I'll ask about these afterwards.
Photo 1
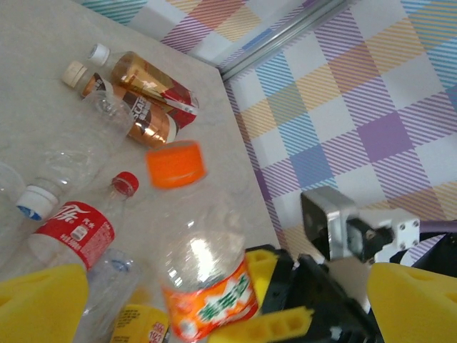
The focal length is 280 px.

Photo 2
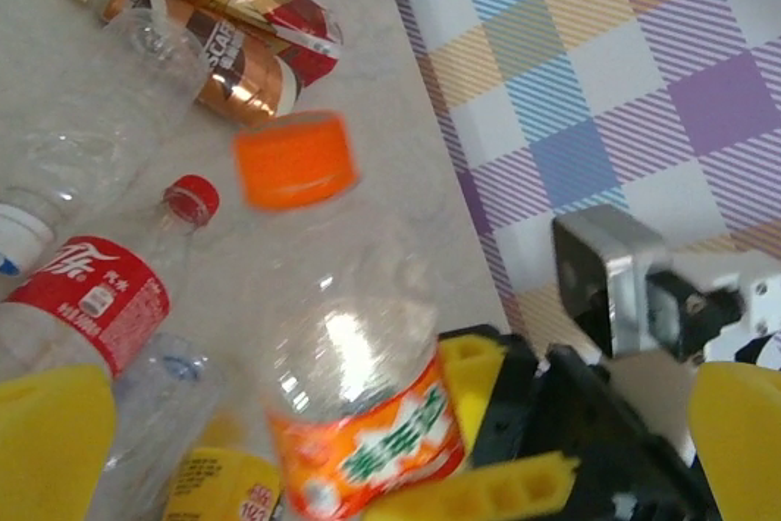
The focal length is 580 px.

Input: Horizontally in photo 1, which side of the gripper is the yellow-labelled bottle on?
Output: left
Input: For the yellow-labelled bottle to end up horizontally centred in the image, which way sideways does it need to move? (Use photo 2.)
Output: right
